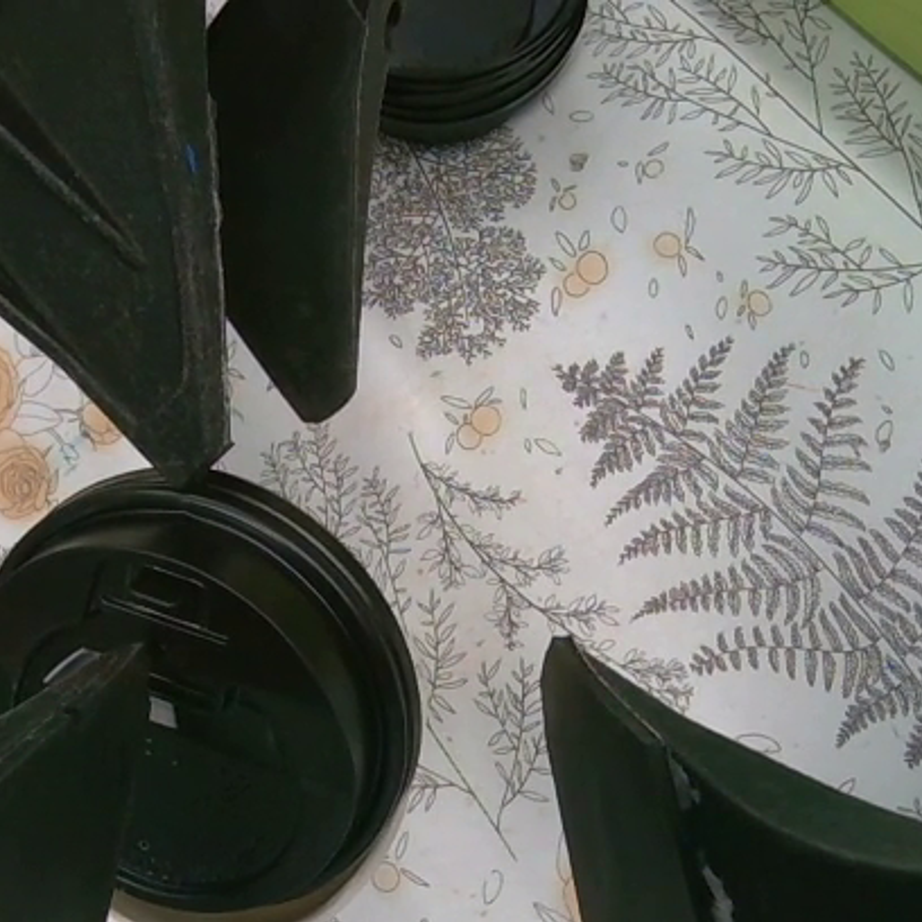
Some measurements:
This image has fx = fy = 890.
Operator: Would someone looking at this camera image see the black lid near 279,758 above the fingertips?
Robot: No.
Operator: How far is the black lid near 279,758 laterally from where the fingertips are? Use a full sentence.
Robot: With respect to the gripper tips, the lateral displacement of the black lid near 279,758 is 1.1 cm left.
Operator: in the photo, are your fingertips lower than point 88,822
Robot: No.
